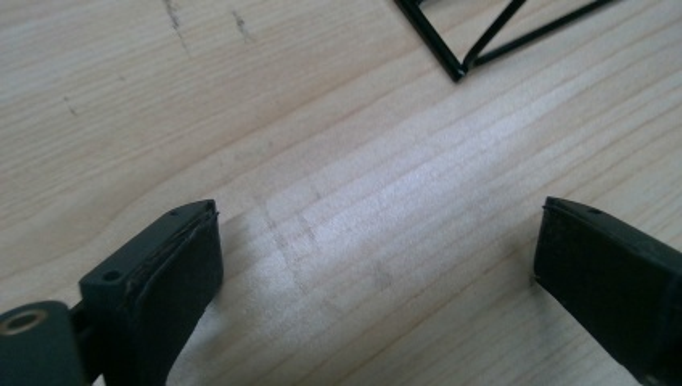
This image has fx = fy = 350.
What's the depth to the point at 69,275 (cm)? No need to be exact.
10 centimeters
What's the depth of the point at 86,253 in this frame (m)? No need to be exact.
0.10 meters
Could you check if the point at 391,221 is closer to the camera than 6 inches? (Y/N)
Y
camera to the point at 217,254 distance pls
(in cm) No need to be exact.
9 centimeters
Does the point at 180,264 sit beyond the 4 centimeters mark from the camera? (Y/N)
Y
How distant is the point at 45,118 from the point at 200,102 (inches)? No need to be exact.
2 inches
